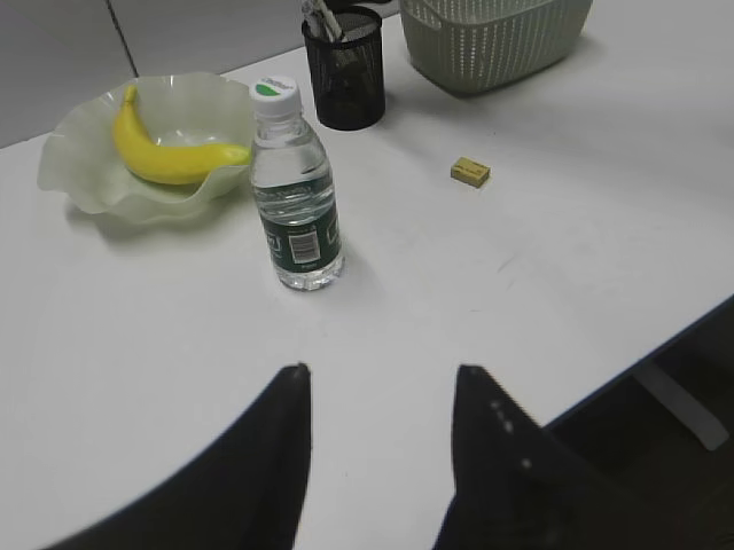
**Tell me which is closer to the gripper: the bottle located at 291,182 or the yellow eraser located at 467,171. Return JSON.**
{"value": "bottle"}

